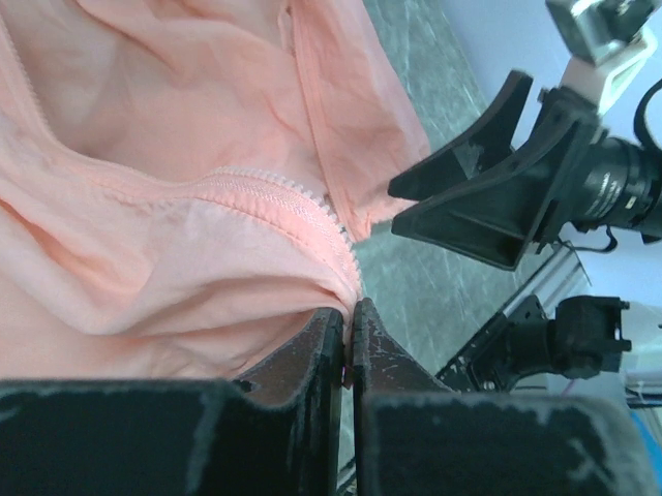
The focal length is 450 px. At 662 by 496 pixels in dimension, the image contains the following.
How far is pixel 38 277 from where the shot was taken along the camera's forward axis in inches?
9.71

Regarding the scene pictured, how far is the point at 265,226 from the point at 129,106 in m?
0.255

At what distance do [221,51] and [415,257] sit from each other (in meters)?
0.296

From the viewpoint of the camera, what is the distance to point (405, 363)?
3.49 inches

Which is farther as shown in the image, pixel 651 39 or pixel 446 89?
pixel 446 89

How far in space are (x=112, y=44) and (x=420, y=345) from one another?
1.275 ft

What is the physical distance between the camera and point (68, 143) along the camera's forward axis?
0.302 metres

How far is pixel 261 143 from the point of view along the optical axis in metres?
0.403

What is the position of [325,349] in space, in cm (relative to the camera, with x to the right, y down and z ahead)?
(-0.1, 2.2, 9.7)

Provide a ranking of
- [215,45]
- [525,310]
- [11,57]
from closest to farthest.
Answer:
[11,57] → [215,45] → [525,310]

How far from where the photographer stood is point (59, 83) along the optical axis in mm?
291

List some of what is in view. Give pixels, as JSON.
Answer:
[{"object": "white zipper teeth", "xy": [319, 202]}]

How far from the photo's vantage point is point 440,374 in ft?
1.628

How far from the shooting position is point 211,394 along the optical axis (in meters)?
0.035

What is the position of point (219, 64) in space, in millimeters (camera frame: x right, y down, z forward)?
(-87, -145, 361)

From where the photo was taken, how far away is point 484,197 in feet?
0.834

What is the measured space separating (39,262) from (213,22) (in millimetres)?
213

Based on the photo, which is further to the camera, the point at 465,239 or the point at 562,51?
the point at 562,51
